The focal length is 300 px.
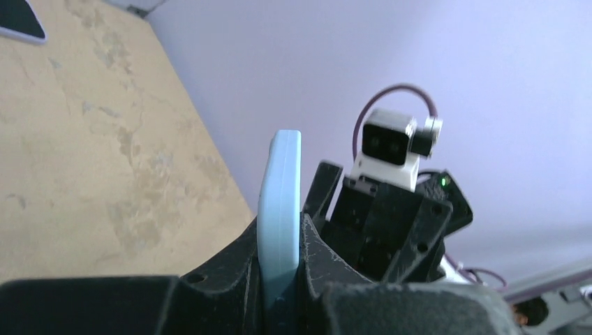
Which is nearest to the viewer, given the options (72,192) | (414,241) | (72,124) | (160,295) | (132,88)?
(160,295)

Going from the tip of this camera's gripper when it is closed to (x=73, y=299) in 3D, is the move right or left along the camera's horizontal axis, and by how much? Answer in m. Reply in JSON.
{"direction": "left", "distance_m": 0.017}

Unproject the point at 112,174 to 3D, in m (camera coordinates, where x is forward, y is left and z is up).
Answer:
(0.446, 0.282, -0.007)

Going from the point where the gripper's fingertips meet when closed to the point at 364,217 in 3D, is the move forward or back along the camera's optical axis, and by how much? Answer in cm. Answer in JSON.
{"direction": "forward", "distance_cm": 10.9}

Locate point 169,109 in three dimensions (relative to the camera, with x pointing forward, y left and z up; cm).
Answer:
(66.2, 29.0, 13.3)

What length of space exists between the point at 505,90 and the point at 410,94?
0.672ft

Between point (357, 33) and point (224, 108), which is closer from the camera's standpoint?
point (357, 33)

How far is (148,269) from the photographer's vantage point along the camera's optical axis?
42.6 centimetres

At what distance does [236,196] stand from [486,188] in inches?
23.81

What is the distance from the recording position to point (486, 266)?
73.2 centimetres

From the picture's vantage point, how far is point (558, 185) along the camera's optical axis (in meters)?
0.676

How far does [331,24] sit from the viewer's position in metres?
0.712

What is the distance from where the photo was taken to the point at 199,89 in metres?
0.794

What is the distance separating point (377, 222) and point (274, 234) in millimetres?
176

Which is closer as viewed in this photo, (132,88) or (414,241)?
(414,241)

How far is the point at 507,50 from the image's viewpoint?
659 mm

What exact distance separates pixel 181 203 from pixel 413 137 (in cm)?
44.6

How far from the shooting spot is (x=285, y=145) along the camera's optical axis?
0.113 meters

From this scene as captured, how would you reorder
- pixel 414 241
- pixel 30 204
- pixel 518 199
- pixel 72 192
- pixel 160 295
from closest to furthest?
pixel 160 295, pixel 414 241, pixel 30 204, pixel 72 192, pixel 518 199

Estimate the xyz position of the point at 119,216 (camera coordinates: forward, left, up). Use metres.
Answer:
(0.423, 0.257, -0.066)

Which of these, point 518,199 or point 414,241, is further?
point 518,199

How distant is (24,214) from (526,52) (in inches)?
36.06

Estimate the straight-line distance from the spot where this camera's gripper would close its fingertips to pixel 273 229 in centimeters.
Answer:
6.0

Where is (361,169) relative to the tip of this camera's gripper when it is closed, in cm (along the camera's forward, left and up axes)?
(13.3, -6.5, 2.5)

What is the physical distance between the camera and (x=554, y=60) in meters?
0.648

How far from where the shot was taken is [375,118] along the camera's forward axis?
0.839 feet

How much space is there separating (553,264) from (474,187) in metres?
0.260
